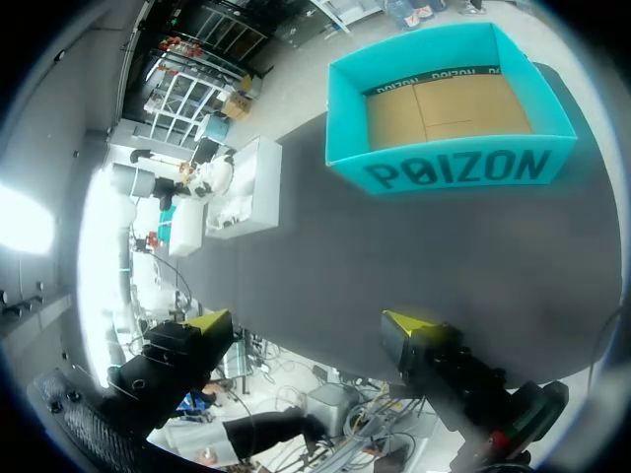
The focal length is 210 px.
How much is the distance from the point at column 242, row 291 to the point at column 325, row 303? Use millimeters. Around 396 mm, point to point.
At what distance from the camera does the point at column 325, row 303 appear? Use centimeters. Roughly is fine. That's 48 cm.
